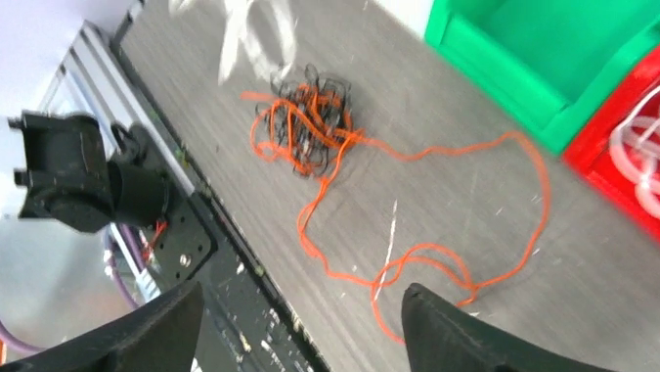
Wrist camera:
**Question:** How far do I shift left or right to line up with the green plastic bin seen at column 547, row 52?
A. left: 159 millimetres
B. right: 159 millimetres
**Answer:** B

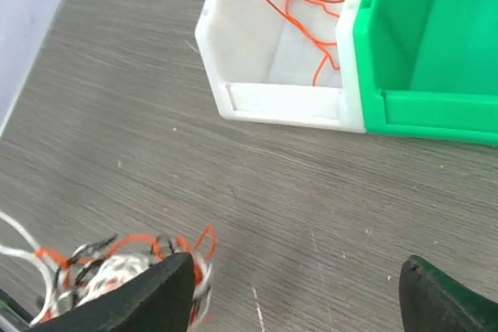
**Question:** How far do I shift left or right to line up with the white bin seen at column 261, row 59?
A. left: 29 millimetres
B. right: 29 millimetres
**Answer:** A

